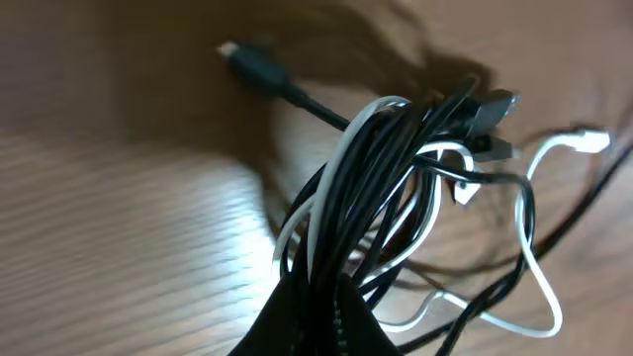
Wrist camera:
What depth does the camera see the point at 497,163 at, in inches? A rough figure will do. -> 6
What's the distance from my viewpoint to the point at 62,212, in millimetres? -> 124
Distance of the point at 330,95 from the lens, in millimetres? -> 135
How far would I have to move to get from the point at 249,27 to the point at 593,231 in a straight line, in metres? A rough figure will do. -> 0.23
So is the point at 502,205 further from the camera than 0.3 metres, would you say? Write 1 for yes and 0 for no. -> 0
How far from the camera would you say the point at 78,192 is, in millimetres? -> 123
